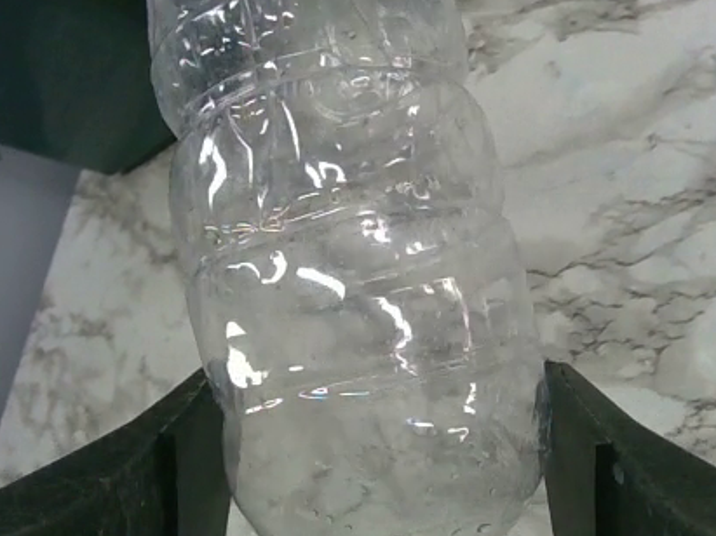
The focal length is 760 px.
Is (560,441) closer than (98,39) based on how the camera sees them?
Yes

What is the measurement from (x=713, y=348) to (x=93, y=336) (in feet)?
1.85

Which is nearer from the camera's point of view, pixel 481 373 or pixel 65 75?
pixel 481 373

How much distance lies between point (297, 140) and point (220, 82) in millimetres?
17

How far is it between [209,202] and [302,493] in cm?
4.9

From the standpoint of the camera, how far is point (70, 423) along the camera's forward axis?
2.274ft

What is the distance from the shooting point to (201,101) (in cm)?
13.0

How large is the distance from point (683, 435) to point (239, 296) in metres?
0.24

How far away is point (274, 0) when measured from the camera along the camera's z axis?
0.422ft

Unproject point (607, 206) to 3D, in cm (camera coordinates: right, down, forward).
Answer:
(12.0, -3.0, 35.3)

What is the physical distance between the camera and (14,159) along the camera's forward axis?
0.82m

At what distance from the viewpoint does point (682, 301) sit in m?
0.31

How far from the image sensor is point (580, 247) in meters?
0.36

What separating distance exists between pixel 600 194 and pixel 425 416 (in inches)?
10.64

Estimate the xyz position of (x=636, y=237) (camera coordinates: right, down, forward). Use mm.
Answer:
(128, -14, 338)

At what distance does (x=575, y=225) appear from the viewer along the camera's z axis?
14.33 inches

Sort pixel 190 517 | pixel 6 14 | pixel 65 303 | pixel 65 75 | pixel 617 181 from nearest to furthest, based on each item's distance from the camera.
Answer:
pixel 190 517, pixel 617 181, pixel 6 14, pixel 65 75, pixel 65 303

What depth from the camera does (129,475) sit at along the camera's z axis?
9.0 centimetres

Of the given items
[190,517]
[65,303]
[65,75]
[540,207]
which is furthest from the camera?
[65,303]

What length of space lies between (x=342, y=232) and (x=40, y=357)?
0.73 m

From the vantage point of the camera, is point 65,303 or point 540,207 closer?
point 540,207

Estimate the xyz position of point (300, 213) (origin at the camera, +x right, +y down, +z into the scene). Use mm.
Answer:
(-9, -9, 121)

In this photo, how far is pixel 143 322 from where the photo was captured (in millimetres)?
647
